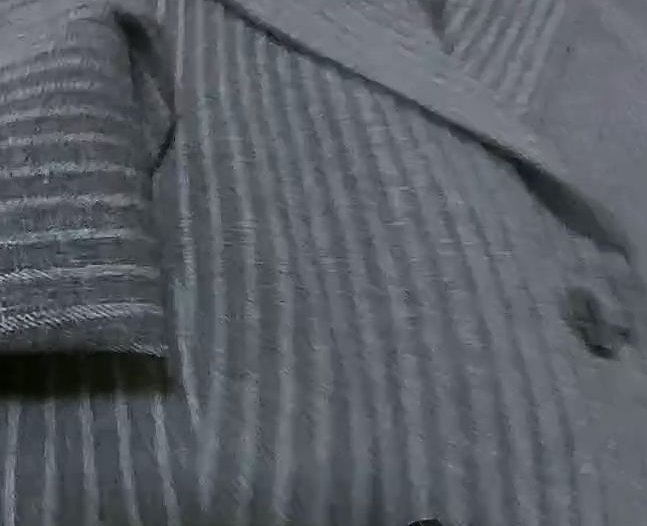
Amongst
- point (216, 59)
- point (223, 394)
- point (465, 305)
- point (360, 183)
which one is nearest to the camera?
point (223, 394)

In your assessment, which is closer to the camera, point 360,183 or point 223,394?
point 223,394

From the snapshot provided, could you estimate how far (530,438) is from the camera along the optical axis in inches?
5.00

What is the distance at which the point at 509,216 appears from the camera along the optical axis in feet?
0.554

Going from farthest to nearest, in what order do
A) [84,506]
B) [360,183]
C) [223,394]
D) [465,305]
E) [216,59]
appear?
1. [216,59]
2. [360,183]
3. [465,305]
4. [223,394]
5. [84,506]

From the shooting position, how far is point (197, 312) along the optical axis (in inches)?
5.26

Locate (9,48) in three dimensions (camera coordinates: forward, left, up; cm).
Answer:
(13.6, 7.5, 5.8)

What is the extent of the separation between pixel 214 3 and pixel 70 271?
0.165 m

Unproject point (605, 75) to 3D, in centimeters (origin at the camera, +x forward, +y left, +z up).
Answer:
(25.6, -13.5, 8.8)

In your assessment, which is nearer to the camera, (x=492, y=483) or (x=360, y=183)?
(x=492, y=483)

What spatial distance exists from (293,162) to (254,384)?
7.4 cm

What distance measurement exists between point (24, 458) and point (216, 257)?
6.5cm

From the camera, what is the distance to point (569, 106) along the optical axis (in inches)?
9.32

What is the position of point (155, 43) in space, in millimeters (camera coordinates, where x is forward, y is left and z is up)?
(161, 43, 63)

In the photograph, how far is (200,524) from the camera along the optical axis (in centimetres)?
10.3

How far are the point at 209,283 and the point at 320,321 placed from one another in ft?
0.088

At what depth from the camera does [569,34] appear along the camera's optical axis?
0.865ft

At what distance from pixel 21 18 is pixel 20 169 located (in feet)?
0.260

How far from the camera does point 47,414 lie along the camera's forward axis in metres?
0.111

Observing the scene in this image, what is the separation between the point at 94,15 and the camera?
142mm

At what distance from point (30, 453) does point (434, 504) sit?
81 mm

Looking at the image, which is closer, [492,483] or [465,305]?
[492,483]

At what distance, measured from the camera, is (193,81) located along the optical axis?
7.75 inches
